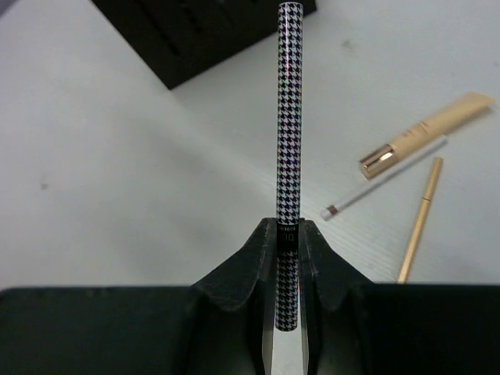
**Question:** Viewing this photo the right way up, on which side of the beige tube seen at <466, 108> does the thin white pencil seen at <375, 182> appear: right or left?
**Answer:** Left.

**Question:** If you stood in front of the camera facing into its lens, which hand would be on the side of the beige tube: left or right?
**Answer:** Left.

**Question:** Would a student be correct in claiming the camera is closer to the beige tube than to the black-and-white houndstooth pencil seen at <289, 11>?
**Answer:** No.

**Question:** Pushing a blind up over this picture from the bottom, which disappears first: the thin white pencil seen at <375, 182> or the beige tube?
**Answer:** The thin white pencil.

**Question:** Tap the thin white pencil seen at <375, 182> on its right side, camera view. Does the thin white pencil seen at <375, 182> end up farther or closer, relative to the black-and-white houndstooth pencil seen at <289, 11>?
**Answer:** Closer.

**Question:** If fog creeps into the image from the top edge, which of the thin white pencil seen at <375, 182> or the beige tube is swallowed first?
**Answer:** The beige tube.

